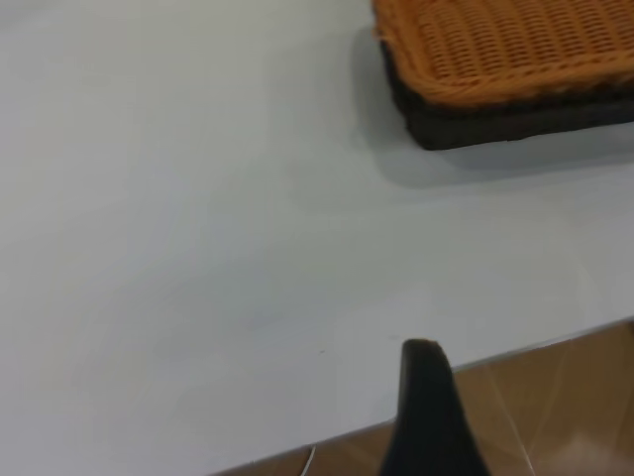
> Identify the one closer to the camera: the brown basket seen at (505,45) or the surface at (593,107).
In the comparison between the brown basket seen at (505,45) and the surface at (593,107), the closer to the camera is the surface at (593,107).
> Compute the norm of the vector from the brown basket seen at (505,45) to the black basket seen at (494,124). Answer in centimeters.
The distance from the brown basket seen at (505,45) to the black basket seen at (494,124) is 11.1 centimeters.
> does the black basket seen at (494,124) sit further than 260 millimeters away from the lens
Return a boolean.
true
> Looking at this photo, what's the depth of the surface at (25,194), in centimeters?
In camera coordinates, the surface at (25,194) has a depth of 56.1 centimeters.
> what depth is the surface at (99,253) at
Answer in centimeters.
The surface at (99,253) sits 53.4 centimeters from the camera.
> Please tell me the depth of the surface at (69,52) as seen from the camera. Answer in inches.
The surface at (69,52) has a depth from the camera of 24.9 inches.
